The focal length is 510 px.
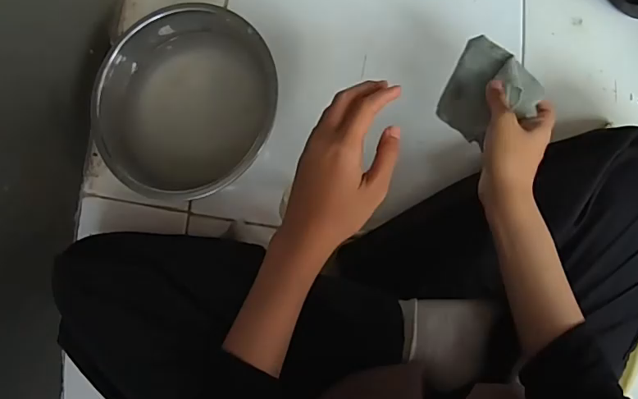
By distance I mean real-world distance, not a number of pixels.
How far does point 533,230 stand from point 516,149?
68 mm

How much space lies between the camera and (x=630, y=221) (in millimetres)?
440

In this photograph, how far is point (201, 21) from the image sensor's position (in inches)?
22.61

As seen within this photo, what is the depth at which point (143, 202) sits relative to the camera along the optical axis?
63.3cm

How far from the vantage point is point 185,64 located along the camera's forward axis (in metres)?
0.615

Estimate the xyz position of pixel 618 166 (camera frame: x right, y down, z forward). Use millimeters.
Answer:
(301, -28, 444)

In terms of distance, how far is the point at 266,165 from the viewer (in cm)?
62.1

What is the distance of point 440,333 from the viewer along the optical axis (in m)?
0.489

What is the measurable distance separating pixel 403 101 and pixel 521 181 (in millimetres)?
256

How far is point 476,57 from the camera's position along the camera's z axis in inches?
17.93

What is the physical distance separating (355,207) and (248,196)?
26.8cm

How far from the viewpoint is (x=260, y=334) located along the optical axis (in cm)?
36.5

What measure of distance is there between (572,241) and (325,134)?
0.266 metres

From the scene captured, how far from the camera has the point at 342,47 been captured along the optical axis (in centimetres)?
61.6

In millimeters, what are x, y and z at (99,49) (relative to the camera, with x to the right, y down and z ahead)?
(-300, -199, 620)

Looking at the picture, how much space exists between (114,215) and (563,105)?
603 millimetres

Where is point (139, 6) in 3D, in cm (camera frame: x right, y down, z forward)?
(-25.6, -27.0, 64.8)

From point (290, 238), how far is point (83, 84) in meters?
0.402
